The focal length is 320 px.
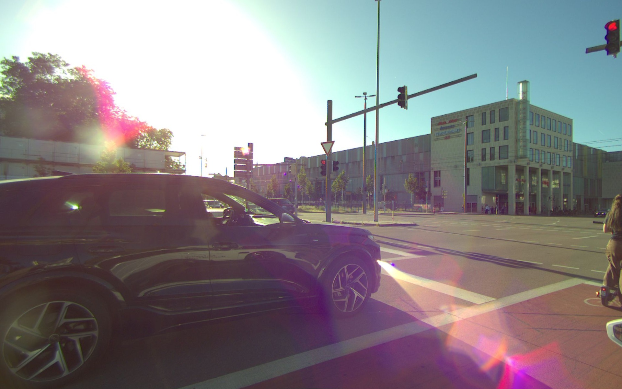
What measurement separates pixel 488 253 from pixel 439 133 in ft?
228

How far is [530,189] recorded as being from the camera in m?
71.5

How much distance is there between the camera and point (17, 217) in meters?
2.45

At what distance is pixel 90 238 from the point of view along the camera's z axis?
2.55m

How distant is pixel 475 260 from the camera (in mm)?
7569

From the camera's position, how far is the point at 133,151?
44.0 m

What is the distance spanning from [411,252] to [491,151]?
2522 inches

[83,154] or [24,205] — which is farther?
[83,154]

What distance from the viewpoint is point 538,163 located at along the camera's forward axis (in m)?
65.5

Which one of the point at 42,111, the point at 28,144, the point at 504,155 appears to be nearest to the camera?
the point at 28,144

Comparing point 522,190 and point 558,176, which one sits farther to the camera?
point 558,176

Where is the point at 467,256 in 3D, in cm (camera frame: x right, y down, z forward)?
(389, 143, 804)

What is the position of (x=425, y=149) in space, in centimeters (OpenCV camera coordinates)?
(2652, -1066, 7518)

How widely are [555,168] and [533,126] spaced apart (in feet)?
42.7

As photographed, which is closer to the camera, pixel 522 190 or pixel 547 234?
pixel 547 234

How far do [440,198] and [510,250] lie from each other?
203ft

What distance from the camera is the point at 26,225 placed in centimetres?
242

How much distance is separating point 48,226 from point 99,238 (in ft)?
1.24

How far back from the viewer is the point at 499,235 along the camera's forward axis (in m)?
12.8

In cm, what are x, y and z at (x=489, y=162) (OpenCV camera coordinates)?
(3481, -645, 6318)

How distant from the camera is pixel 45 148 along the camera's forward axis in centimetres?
3879

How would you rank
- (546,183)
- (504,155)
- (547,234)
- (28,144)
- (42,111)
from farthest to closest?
(546,183) > (504,155) > (42,111) > (28,144) > (547,234)

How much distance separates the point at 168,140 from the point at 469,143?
62439 millimetres
